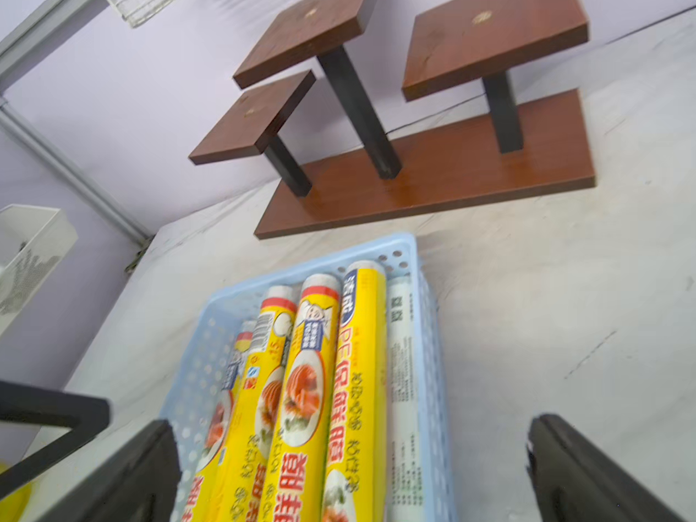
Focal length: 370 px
Q: What translation of the gripper, in its own frame, lands the fingertips on the yellow-labelled plastic wrap roll @ (354, 484)? In centimeters, please. Answer in JSON. Count left and up and forward as positive.
A: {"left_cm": -0.2, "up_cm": -14.2, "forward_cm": 7.3}
Q: Sideways distance, fingertips to the light blue basket @ (233, 306)? In centimeters, please. Answer in JSON. Use signs: + is left.
A: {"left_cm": 13.7}
Q: If we only count the gripper's forward direction, how far is the light blue basket @ (233, 306) from the fingertips? In centimeters, please. Answer in JSON.
A: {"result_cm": 28.0}
